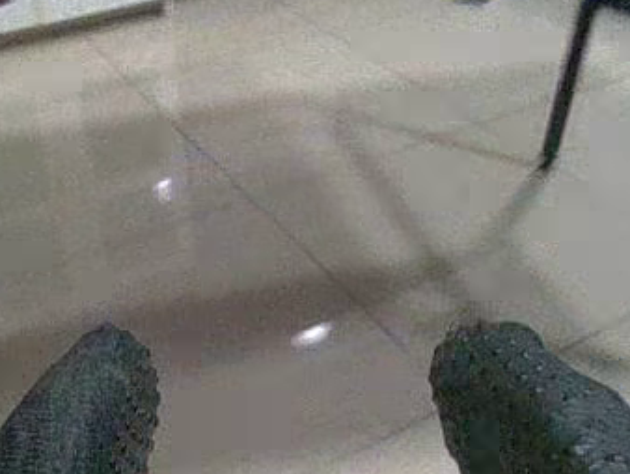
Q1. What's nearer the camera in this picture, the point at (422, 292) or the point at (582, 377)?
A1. The point at (582, 377) sits closer.

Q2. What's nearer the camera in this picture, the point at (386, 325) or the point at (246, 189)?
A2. The point at (386, 325) sits closer.

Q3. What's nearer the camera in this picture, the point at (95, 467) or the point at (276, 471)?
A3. The point at (95, 467) sits closer.

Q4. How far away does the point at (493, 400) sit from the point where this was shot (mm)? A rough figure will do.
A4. Around 87 mm.

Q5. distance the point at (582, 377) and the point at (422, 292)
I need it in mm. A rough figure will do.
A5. Around 1032 mm.

